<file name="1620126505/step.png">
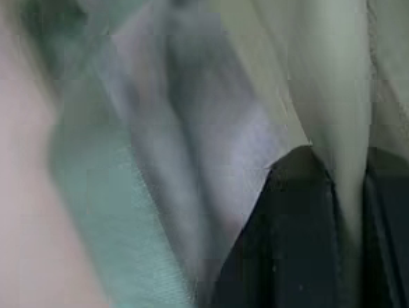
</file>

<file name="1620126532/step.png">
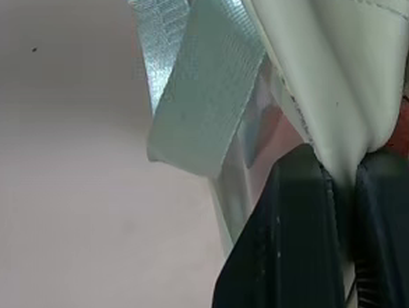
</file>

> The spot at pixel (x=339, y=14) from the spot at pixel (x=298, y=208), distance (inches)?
1.5
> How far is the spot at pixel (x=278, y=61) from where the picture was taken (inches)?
3.4
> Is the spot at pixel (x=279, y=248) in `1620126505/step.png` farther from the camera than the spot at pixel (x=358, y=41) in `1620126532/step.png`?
No.
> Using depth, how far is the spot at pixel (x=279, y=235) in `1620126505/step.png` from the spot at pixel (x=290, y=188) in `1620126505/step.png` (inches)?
0.3
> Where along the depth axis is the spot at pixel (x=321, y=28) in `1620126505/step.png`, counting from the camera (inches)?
3.0
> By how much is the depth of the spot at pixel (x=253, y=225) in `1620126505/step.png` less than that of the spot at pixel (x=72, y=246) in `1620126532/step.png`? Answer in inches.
6.4
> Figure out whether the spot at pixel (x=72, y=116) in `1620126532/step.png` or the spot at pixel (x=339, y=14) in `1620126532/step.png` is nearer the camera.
spot at pixel (x=339, y=14) in `1620126532/step.png`
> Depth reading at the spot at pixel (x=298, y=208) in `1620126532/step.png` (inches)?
2.9
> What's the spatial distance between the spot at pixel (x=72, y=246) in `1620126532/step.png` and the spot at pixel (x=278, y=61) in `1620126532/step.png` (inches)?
6.7
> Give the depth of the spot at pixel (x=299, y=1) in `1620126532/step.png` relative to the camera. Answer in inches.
3.4
